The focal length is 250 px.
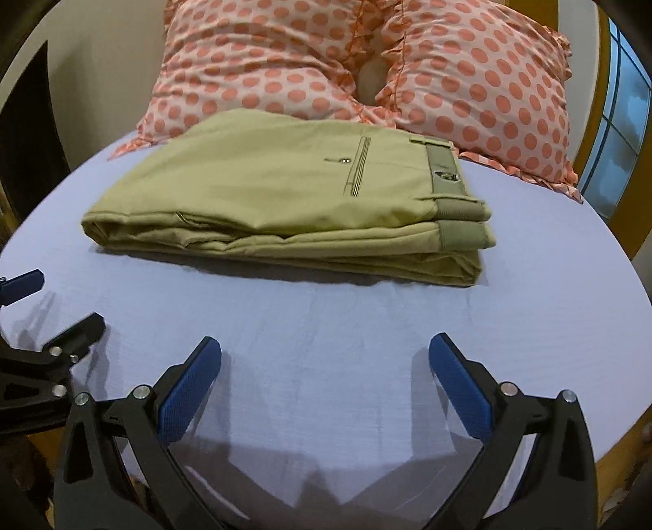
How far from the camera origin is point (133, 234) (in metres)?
0.144

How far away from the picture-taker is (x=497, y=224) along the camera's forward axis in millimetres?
203

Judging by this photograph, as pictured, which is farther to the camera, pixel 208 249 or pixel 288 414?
pixel 208 249

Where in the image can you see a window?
[624, 122]

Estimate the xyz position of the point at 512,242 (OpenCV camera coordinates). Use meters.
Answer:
(0.172, -0.022, 0.185)

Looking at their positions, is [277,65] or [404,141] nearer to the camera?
[404,141]

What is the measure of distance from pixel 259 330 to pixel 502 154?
420mm

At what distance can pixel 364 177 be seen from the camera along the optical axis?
0.191 meters

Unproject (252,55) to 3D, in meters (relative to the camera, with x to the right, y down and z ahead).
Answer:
(-0.129, -0.370, 0.311)

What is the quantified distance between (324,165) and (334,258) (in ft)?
0.336

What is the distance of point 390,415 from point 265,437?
2.21 inches

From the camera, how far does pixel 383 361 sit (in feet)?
0.379

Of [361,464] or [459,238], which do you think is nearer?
[361,464]

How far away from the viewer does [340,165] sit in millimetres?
207

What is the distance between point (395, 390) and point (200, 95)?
0.471 metres

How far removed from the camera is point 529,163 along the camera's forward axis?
0.958 ft

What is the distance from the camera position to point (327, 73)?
1.190ft

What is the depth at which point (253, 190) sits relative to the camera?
6.46 inches
